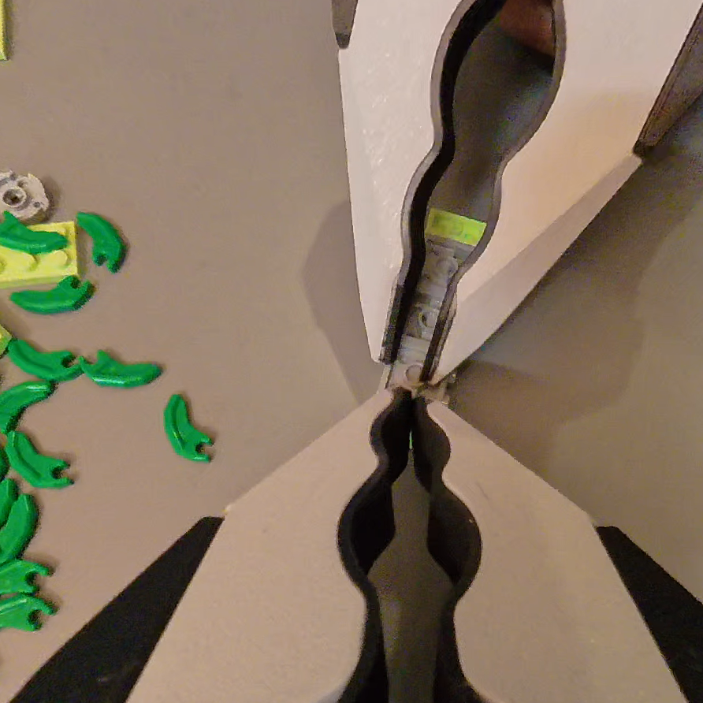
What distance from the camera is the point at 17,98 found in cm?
21.1

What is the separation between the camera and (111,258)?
18.3 centimetres

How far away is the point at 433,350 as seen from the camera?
0.493 ft

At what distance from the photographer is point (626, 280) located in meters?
0.184

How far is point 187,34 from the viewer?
0.733 feet

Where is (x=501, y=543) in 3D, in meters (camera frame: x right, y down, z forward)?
(0.022, 0.029, 0.087)

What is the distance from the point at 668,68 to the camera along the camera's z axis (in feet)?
0.403

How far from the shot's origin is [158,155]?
7.98 inches

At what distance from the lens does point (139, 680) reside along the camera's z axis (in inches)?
2.73

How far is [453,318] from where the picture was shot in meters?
0.142
